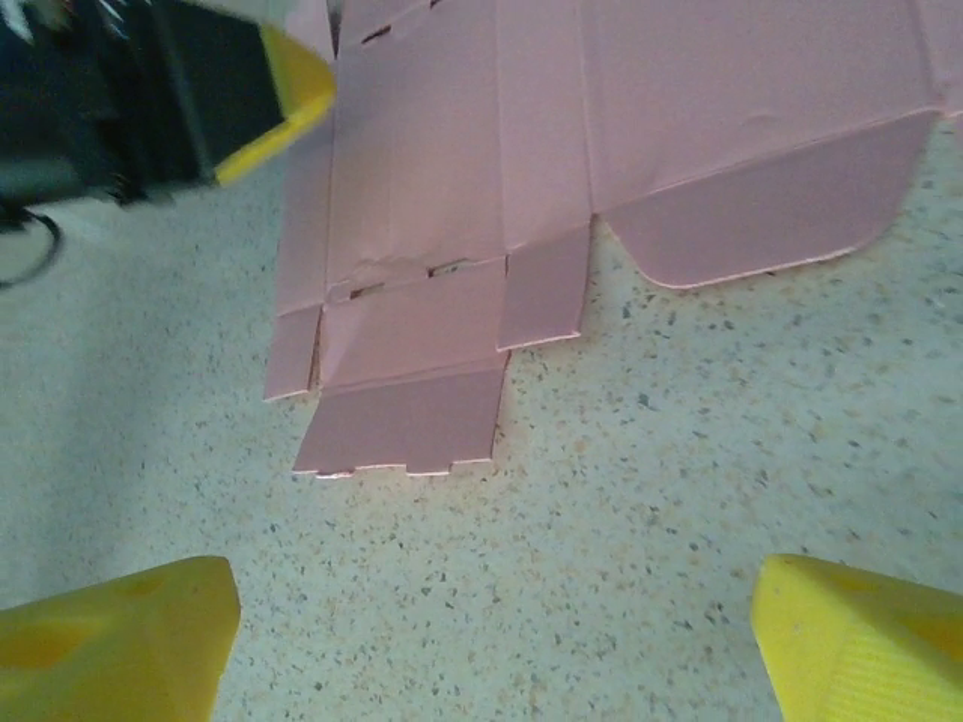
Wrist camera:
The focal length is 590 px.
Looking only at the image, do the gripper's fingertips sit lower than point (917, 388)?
Yes.
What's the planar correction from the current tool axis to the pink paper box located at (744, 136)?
Right: 0.083 metres / up: 0.055 metres.
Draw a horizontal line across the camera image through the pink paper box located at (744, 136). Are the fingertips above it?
No.
